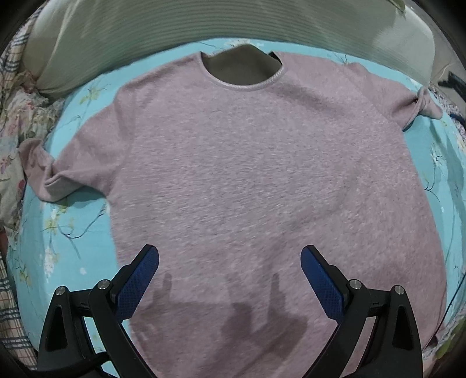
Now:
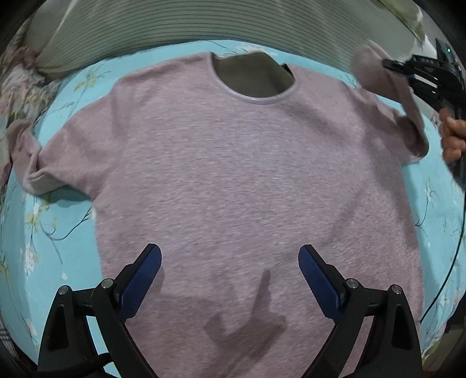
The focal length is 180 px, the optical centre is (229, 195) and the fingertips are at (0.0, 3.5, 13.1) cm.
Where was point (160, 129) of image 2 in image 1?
[163, 125]
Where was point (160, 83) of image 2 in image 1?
[158, 86]
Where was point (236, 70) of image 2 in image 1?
[225, 64]
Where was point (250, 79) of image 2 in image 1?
[239, 70]
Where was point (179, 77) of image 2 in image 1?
[174, 78]
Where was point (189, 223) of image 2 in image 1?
[195, 203]
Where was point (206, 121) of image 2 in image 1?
[204, 113]
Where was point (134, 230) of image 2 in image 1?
[145, 215]
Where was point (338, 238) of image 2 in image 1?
[344, 205]
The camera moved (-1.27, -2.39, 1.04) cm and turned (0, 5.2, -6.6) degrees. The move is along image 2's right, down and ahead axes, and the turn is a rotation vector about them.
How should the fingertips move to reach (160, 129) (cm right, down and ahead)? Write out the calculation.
Match in image 1: (163, 125)
Lens distortion: too large to triangulate
Depth by eye ~ 19.9 cm
Right of the camera ~ -8.4 cm
Down from the camera ~ -8.0 cm
Offset = (right, down, depth) - fingertips = (-8.4, -8.0, 19.9) - (0.0, 3.5, 13.1) = (-8.4, -11.5, 6.8) cm
Between the fingers? no
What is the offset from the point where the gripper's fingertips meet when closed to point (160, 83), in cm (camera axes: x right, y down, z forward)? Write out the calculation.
Match in image 1: (158, 86)
Lens distortion: too large to triangulate
Depth by eye ~ 21.8 cm
Right of the camera ~ -10.4 cm
Down from the camera ~ -16.9 cm
Offset = (right, down, depth) - fingertips = (-10.4, -16.9, 21.8) - (0.0, 3.5, 13.1) = (-10.4, -20.4, 8.7) cm
Between the fingers? no
